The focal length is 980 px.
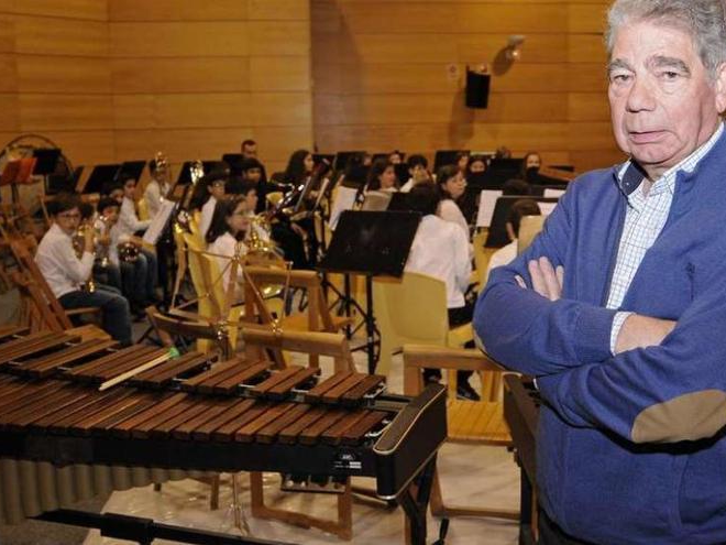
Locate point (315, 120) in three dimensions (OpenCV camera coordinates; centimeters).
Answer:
(-86, -275, 1782)

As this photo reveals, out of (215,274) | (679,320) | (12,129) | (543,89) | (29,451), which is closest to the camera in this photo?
(679,320)

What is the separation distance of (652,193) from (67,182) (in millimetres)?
11235

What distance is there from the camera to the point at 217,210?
7642mm

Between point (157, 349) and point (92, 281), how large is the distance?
13.8ft

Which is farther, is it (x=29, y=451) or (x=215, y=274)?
(x=215, y=274)

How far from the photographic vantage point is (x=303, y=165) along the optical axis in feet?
41.9

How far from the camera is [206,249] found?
7.80 m

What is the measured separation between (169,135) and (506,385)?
13.4 m

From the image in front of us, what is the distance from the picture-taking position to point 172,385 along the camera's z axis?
368 cm

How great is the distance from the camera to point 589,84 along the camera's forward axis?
18432 mm

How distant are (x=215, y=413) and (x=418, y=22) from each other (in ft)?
50.7

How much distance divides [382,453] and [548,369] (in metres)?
1.19

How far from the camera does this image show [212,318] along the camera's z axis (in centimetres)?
577

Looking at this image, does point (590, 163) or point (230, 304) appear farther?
point (590, 163)

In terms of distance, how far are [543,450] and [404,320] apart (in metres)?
3.80

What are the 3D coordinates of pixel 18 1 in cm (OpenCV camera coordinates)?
(-496, -390, 1439)

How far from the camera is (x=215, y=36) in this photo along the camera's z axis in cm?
1600

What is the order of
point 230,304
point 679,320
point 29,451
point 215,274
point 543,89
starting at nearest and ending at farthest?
point 679,320 → point 29,451 → point 230,304 → point 215,274 → point 543,89

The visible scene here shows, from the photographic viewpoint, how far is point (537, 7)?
59.3ft

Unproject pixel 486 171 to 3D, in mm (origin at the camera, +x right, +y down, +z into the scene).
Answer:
(1434, -1173, 11321)

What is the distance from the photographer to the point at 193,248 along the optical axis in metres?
7.21
